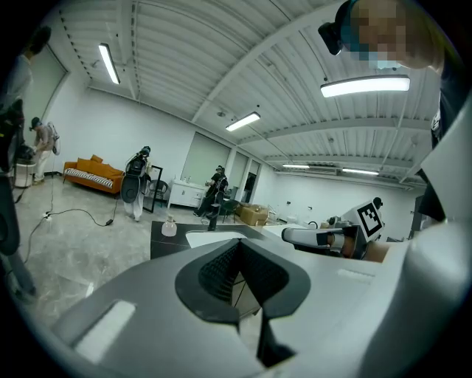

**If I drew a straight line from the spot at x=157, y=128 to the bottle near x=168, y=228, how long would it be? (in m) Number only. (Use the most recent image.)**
3.53

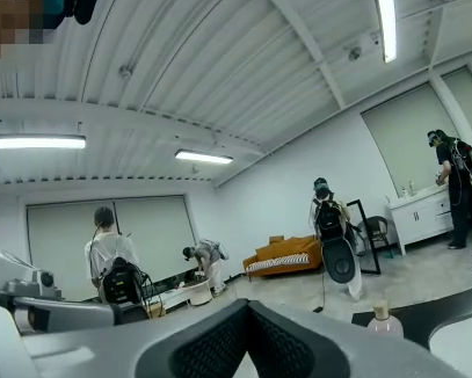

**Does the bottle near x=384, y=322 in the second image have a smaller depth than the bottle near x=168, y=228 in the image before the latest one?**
Yes

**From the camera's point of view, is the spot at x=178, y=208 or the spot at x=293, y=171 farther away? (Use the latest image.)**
spot at x=178, y=208

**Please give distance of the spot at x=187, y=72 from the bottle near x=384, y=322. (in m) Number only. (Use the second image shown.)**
2.33

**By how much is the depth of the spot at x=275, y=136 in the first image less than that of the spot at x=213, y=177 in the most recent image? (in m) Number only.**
2.18

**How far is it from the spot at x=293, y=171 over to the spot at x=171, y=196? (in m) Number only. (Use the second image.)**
2.96

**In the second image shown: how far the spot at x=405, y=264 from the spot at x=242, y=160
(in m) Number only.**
3.83

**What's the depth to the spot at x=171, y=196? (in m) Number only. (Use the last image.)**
4.25

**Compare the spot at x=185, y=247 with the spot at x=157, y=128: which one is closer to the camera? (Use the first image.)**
spot at x=185, y=247

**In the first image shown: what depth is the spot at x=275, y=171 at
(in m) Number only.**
5.04

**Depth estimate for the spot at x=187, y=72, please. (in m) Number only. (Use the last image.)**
1.76

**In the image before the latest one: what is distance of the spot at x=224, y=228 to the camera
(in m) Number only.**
0.83

